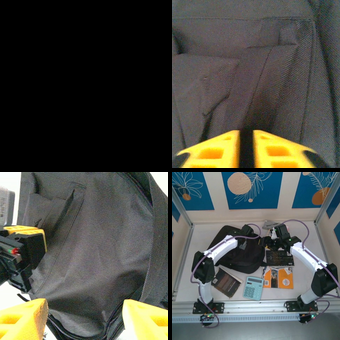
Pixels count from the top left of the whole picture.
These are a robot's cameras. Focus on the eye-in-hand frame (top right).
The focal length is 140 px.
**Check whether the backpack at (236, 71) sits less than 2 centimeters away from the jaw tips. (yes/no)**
no

